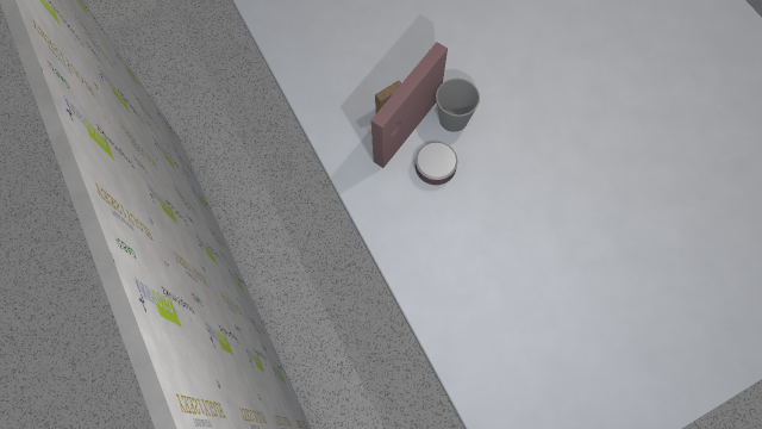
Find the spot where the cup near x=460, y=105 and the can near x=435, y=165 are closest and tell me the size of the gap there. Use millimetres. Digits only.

42

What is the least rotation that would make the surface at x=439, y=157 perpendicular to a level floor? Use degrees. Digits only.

90

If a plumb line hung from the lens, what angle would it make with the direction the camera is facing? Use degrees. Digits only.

21

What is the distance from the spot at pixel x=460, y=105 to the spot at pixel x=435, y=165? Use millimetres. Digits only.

163

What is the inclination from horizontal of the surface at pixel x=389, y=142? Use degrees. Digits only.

90

